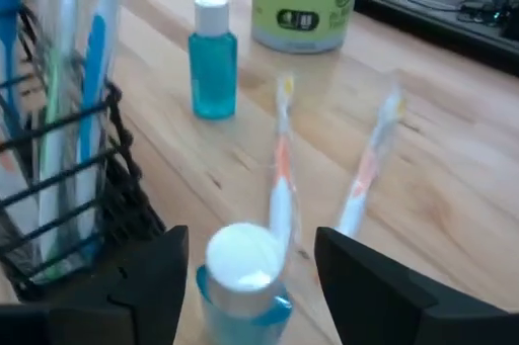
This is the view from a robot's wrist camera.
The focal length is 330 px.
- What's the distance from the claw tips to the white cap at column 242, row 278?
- It measures 0.016 m.
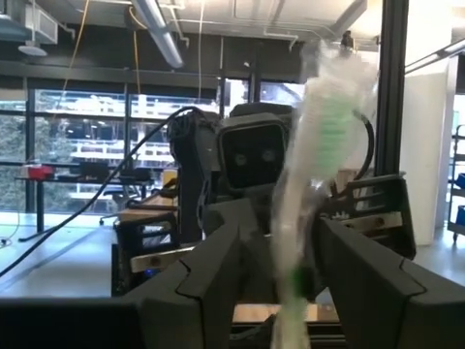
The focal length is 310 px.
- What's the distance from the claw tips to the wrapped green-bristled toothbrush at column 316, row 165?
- It measures 0.027 m.
